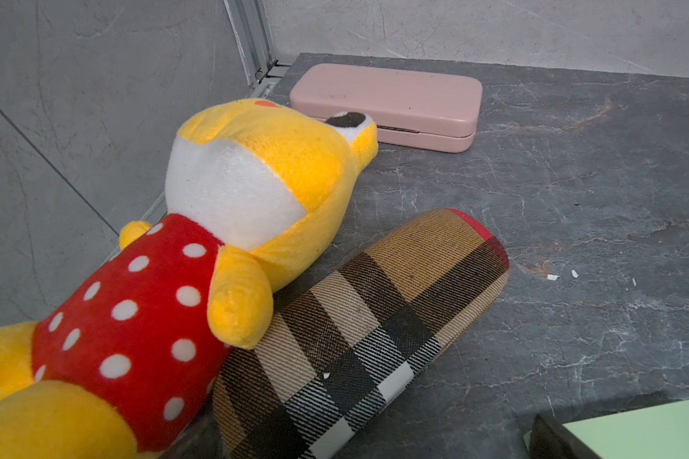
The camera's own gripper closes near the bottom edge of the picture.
sideways alignment to the thin green page (mm): right 118
sensor-to-thin green page distance (mm): 128
Image up/down needed from the tool axis for the thin green page: down
